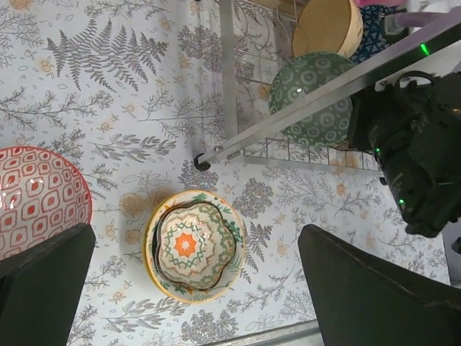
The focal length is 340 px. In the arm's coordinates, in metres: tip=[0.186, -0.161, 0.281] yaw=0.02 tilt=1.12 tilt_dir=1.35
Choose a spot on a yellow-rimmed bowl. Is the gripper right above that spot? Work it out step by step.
Yellow-rimmed bowl: pixel (185, 294)
Spot straight below the gripper: (90, 244)
Offset right in the image ≈ 0.092 m
Offset up in the image ≈ -0.054 m
Image right, in the arm's axes = (cos(yaw), sin(yaw)) = (cos(0.02), sin(0.02)) = (1.000, 0.020)
Image up, in the arm's axes = (-sin(yaw), cos(yaw)) = (-0.020, 1.000)
Move = offset right * image right + offset up * image up = 0.092 * (1.000, 0.020) + (-0.054) * (-0.020, 1.000) = (0.093, -0.052) m
Target = tip + move = (0.186, -0.161) + (0.093, -0.052) = (0.279, -0.213) m
Length of the move = sqrt(0.093^2 + (-0.052)^2) = 0.107 m
Lined up (within 0.02 m)? 0.107 >= 0.02, so no
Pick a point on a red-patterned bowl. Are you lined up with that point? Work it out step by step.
Red-patterned bowl: pixel (21, 194)
Spot straight below the gripper: (90, 244)
Offset right in the image ≈ -0.075 m
Offset up in the image ≈ 0.051 m
Image right, in the arm's axes = (cos(yaw), sin(yaw)) = (cos(0.02), sin(0.02)) = (1.000, 0.020)
Image up, in the arm's axes = (-sin(yaw), cos(yaw)) = (-0.020, 1.000)
Move = offset right * image right + offset up * image up = -0.075 * (1.000, 0.020) + 0.051 * (-0.020, 1.000) = (-0.076, 0.049) m
Target = tip + move = (0.186, -0.161) + (-0.076, 0.049) = (0.110, -0.112) m
Length of the move = sqrt((-0.076)^2 + 0.049^2) = 0.090 m
Lined up (within 0.02 m)? 0.090 >= 0.02, so no
